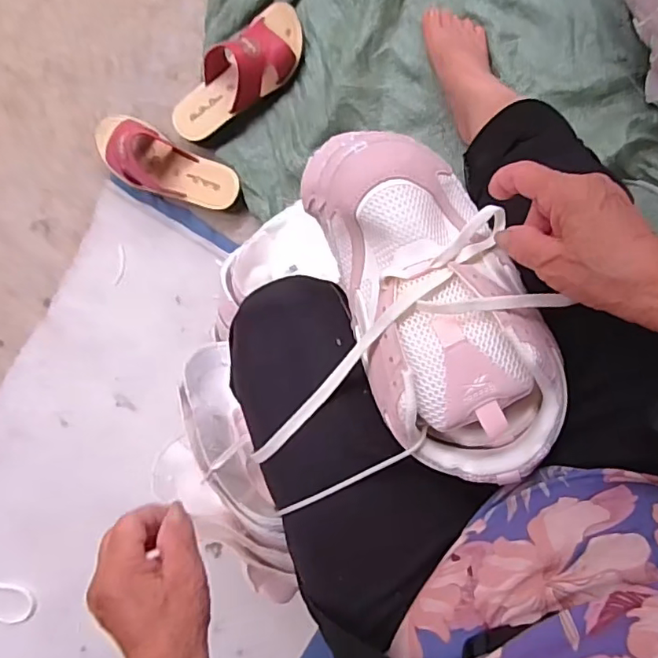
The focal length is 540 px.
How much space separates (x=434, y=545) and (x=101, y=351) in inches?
26.21

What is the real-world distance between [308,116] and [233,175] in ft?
0.436

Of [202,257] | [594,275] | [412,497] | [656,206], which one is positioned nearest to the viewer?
[594,275]

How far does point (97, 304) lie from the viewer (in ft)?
2.934

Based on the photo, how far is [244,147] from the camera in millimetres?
825

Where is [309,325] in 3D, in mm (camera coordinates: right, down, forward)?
(-7, -2, 395)

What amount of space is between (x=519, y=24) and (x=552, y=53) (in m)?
0.059

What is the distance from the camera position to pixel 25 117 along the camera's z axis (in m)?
0.931

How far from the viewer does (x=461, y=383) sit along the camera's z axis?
32.7 cm

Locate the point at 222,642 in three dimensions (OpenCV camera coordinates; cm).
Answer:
(-14.2, 46.8, 84.0)

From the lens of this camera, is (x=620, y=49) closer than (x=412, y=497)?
No

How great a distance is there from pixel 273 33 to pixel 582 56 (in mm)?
418

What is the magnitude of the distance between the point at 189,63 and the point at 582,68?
554 millimetres

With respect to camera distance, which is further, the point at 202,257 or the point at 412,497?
the point at 202,257

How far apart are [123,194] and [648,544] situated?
83.6cm

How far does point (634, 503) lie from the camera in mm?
285

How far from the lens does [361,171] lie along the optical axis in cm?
36.3

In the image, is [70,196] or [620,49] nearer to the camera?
[620,49]

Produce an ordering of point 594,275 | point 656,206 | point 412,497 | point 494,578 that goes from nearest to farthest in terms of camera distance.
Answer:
point 594,275 < point 494,578 < point 412,497 < point 656,206

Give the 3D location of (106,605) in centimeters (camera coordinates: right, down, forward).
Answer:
(-12.6, 16.8, 35.9)

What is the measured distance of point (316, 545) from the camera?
1.282 ft

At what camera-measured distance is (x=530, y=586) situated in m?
0.273

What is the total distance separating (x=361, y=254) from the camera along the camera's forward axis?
0.386 metres
